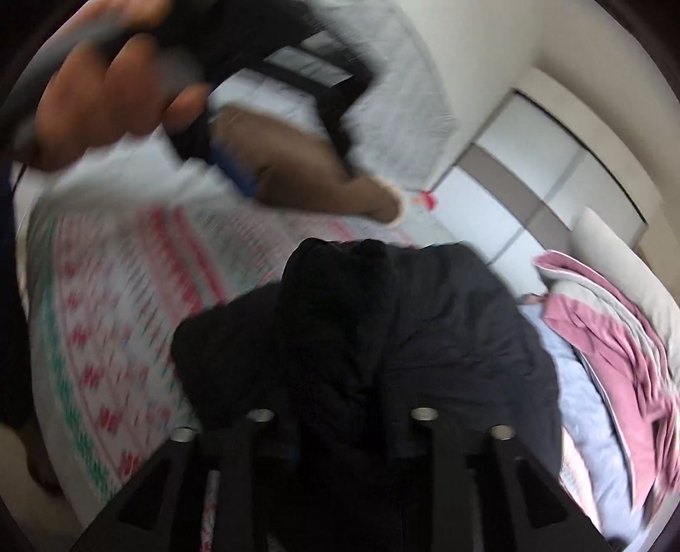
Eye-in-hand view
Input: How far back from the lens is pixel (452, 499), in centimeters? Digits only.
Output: 4.7
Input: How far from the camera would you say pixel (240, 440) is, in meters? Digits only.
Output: 0.070
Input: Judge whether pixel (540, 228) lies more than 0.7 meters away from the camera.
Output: Yes.
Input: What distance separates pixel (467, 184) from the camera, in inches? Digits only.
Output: 75.3
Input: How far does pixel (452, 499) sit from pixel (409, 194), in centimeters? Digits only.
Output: 150.6
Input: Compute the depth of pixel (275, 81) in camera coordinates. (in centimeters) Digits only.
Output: 9.8
